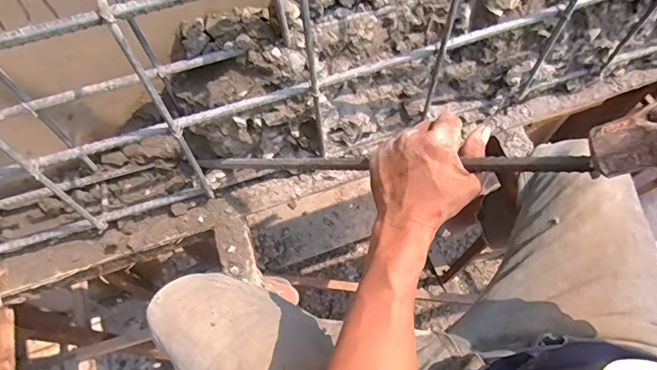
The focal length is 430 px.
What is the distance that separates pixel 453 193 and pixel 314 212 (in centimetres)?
142.1

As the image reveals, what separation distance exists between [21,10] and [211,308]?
0.38 metres

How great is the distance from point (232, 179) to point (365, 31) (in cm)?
27.3

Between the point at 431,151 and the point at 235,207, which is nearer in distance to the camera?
the point at 431,151

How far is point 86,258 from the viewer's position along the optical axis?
24.57 inches

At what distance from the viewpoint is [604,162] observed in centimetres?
30.5

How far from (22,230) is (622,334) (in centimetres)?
78.8

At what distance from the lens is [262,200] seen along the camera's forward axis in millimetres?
653

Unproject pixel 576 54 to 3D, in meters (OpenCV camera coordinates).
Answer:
(0.363, -0.192, 0.633)

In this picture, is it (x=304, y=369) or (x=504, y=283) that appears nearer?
(x=304, y=369)

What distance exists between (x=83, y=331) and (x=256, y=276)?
1347mm

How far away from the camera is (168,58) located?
556mm

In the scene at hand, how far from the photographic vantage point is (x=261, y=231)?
1774 mm

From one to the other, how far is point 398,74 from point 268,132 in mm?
198

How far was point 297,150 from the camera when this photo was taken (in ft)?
2.06

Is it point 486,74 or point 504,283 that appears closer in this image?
point 504,283

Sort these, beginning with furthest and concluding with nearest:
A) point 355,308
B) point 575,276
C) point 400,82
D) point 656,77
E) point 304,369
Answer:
point 656,77, point 400,82, point 575,276, point 304,369, point 355,308

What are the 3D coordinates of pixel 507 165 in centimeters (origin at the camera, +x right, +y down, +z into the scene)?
(15.5, -1.7, 37.5)

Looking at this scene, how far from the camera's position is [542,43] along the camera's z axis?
0.61m

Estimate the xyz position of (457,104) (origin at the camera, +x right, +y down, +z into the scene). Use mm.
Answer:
(195, -123, 656)

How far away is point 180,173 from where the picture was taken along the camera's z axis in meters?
0.65

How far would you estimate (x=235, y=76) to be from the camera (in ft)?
1.75

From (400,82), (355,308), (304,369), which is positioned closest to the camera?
(355,308)
